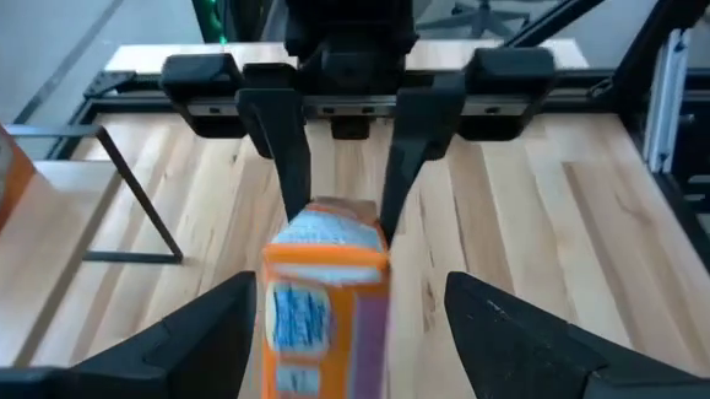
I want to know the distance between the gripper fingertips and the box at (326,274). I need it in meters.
Approx. 0.010 m.
